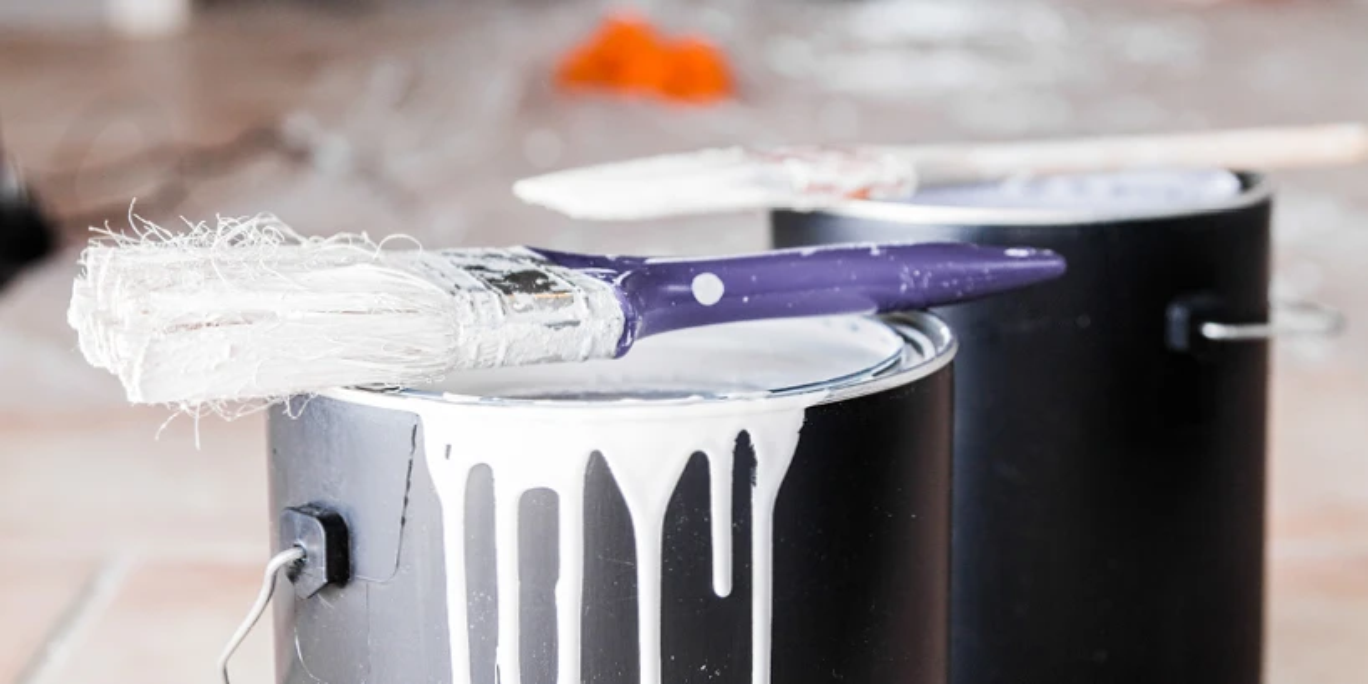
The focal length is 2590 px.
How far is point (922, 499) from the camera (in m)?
0.609
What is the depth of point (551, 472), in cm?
57.0
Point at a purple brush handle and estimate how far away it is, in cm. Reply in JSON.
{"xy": [810, 283], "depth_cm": 62.4}
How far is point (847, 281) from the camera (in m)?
0.628
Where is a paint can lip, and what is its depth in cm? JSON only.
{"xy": [845, 387], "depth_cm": 58.2}
